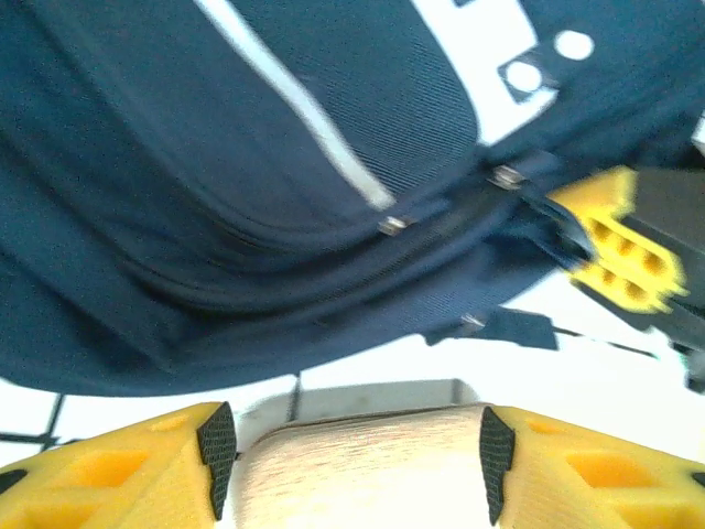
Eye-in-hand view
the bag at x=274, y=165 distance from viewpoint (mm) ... 176
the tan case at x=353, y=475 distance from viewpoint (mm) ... 187
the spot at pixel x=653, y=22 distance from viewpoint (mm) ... 237
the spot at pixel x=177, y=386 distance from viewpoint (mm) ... 177
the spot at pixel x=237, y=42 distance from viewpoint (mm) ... 174
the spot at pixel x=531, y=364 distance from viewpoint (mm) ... 290
